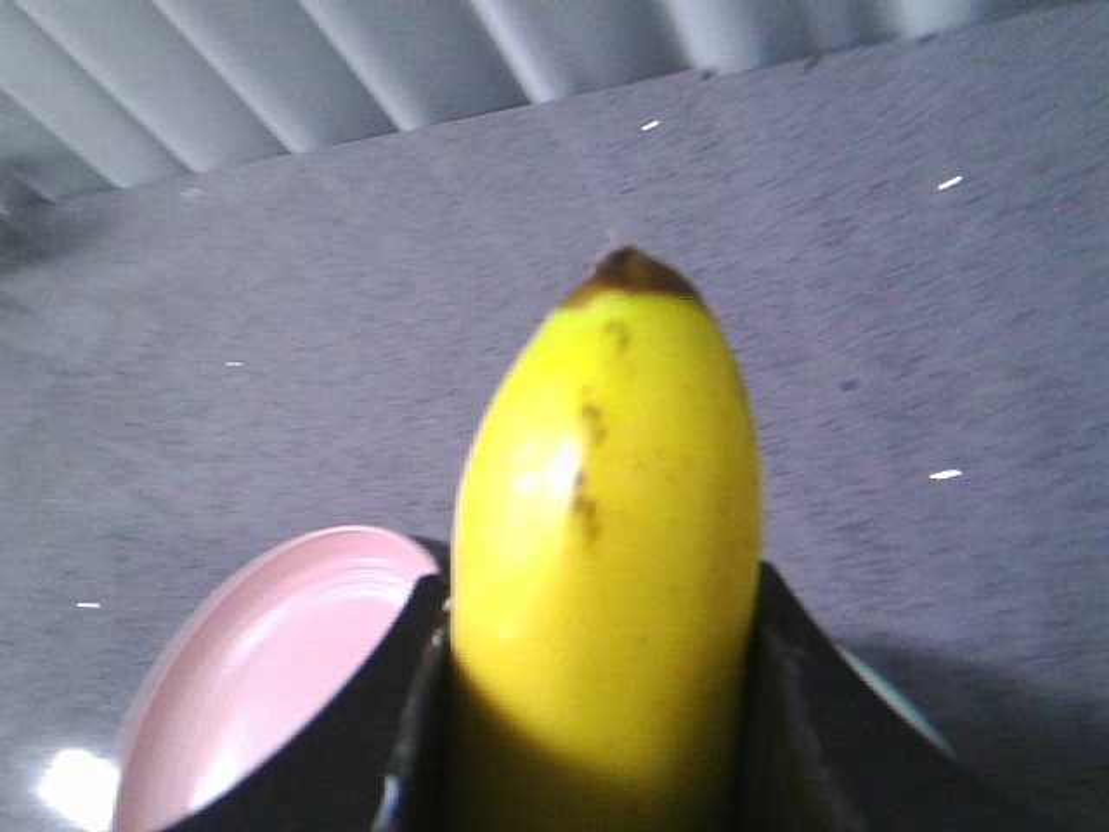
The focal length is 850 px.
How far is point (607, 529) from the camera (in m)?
0.080
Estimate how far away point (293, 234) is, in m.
0.714
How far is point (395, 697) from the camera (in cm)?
7.9
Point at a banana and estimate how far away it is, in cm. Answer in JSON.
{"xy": [607, 541], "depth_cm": 8.0}
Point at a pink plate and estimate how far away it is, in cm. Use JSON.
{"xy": [264, 654], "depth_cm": 44.2}
